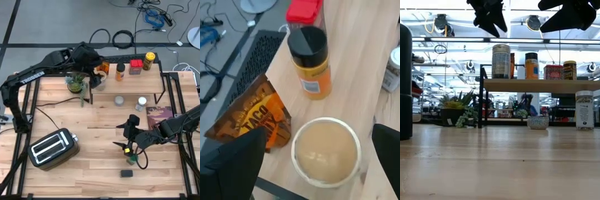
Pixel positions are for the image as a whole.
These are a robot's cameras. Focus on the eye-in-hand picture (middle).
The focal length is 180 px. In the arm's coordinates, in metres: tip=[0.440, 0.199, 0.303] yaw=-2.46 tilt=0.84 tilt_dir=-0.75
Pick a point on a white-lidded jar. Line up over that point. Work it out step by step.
White-lidded jar: pixel (325, 150)
Going straight down, the gripper lands at: (326, 150)
Gap right in the image ≈ -0.001 m
Gap up in the image ≈ 0.000 m
Image right, in the arm's axes = (cos(yaw), sin(yaw)) = (cos(-2.46), sin(-2.46)) = (-0.777, -0.630)
Image up, in the arm's axes = (-sin(yaw), cos(yaw)) = (0.630, -0.777)
Move = gap right · image right + gap up · image up = -0.001 · (-0.777, -0.630) + 0.000 · (0.630, -0.777) = (0.001, 0.001) m
Goal = tip + move = (0.440, 0.199) + (0.001, 0.001) = (0.441, 0.200) m
Distance to move = √(0.001² + 0.001²) = 0.001 m
Lined up before the move (within 0.02 m)? 0.001 < 0.02, so yes
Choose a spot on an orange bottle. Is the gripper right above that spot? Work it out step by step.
Orange bottle: pixel (310, 63)
Going straight down, the gripper lands at: (326, 150)
Gap right in the image ≈ -0.014 m
Gap up in the image ≈ 0.099 m
Image right, in the arm's axes = (cos(yaw), sin(yaw)) = (cos(-2.46), sin(-2.46)) = (-0.777, -0.630)
Image up, in the arm's axes = (-sin(yaw), cos(yaw)) = (0.630, -0.777)
Move = gap right · image right + gap up · image up = -0.014 · (-0.777, -0.630) + 0.099 · (0.630, -0.777) = (0.073, -0.068) m
Goal = tip + move = (0.440, 0.199) + (0.073, -0.068) = (0.513, 0.131) m
Distance to move = √(0.073² + (-0.068)²) = 0.100 m
Lined up (within 0.02 m)? 0.100 ≥ 0.02, so no
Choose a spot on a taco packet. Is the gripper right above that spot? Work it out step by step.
Taco packet: pixel (252, 116)
Going straight down, the gripper lands at: (326, 150)
Gap right in the image ≈ -0.083 m
Gap up in the image ≈ 0.045 m
Image right, in the arm's axes = (cos(yaw), sin(yaw)) = (cos(-2.46), sin(-2.46)) = (-0.777, -0.630)
Image up, in the arm's axes = (-sin(yaw), cos(yaw)) = (0.630, -0.777)
Move = gap right · image right + gap up · image up = -0.083 · (-0.777, -0.630) + 0.045 · (0.630, -0.777) = (0.093, 0.017) m
Goal = tip + move = (0.440, 0.199) + (0.093, 0.017) = (0.533, 0.216) m
Distance to move = √(0.093² + 0.017²) = 0.095 m
Lined up (within 0.02 m)? 0.095 ≥ 0.02, so no
